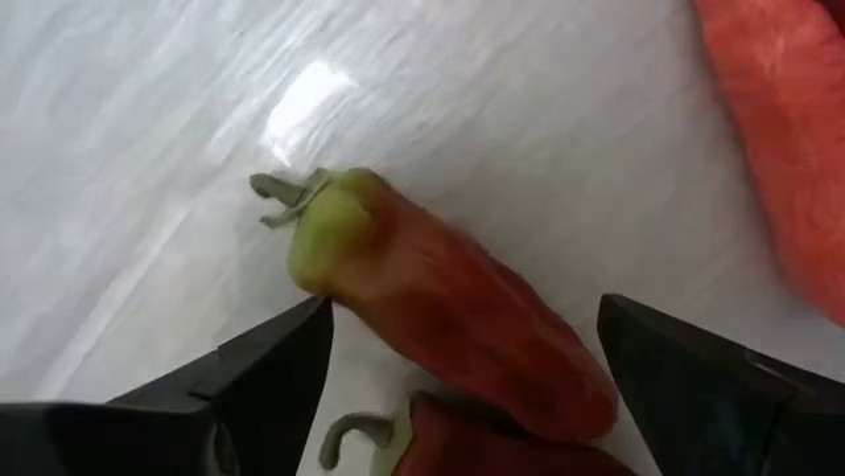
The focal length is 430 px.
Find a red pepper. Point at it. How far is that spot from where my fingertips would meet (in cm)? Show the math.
Where the fingertips would meet: pixel (466, 316), depth: about 11.0 cm
Red pepper: pixel (379, 257), depth: about 11.0 cm
Ahead = object depth - fingertip depth = 11.0 - 11.0 = 0.0 cm
Right of the fingertips: about -2.2 cm
Down from the fingertips: about -1.5 cm
Straight-line distance = sqrt(ahead^2 + right^2 + down^2) = sqrt(0.0^2 + (-2.2)^2 + (-1.5)^2) = 2.7 cm
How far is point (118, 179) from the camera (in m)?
0.13
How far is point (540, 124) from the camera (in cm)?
13.8
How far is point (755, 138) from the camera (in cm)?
13.4
